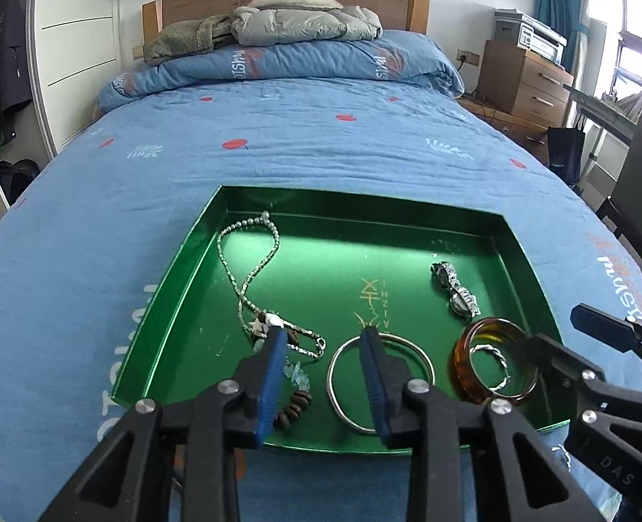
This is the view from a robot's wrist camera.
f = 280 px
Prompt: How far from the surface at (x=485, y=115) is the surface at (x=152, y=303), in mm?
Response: 1609 mm.

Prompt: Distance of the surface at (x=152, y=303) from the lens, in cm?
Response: 16.4 cm.

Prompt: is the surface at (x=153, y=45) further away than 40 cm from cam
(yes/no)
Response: Yes.

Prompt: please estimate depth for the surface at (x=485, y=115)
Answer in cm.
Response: 116.4 cm.

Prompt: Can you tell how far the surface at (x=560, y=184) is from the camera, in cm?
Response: 44.7 cm.

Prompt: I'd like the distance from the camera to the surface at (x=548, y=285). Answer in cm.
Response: 23.2 cm.

